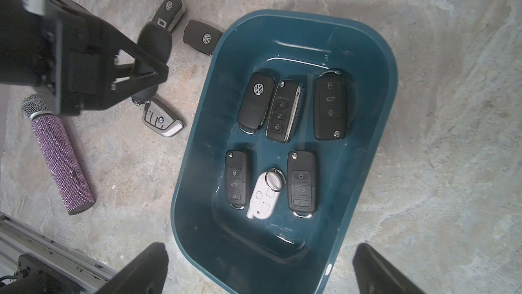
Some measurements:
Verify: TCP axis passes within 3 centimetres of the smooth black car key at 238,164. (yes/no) no
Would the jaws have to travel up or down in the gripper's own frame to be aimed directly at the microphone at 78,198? down
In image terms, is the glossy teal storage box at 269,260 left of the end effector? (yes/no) no
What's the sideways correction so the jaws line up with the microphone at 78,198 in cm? 31.8 centimetres to the left
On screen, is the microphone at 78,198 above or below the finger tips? above
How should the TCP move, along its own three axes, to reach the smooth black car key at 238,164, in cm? 2.6 centimetres to the left, 4.5 centimetres down, 13.8 centimetres forward
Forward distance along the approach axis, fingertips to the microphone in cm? 19.7 centimetres
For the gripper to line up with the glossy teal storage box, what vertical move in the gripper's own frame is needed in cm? 13.4 centimetres down
